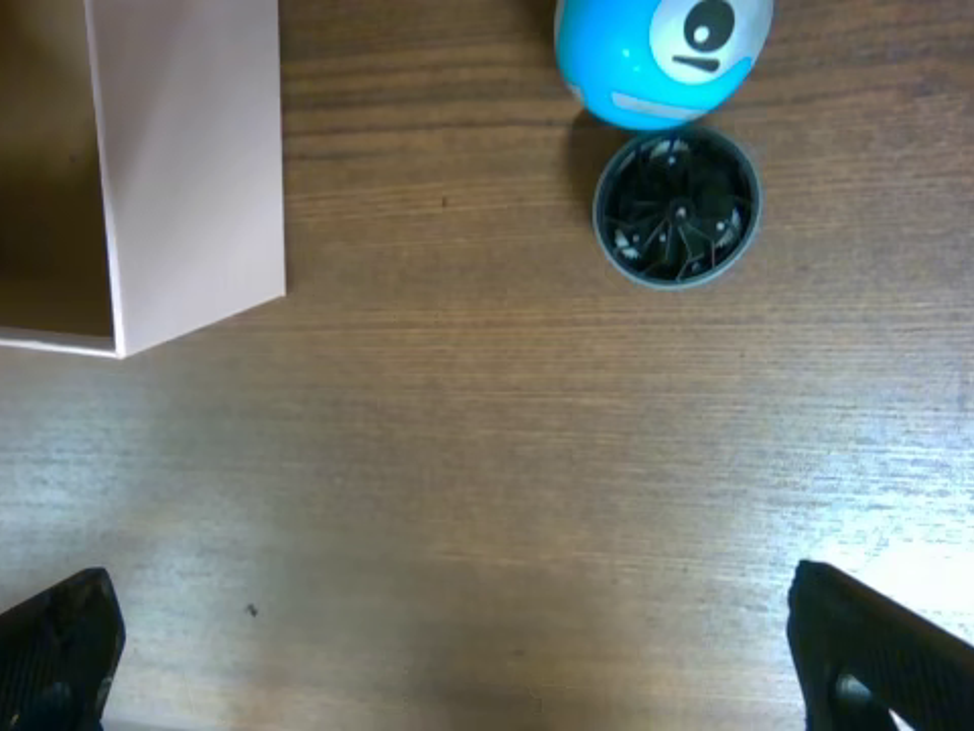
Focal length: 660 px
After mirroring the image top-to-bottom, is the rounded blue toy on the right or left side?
Right
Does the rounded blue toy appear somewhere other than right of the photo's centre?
No
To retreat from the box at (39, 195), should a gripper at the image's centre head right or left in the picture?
Right
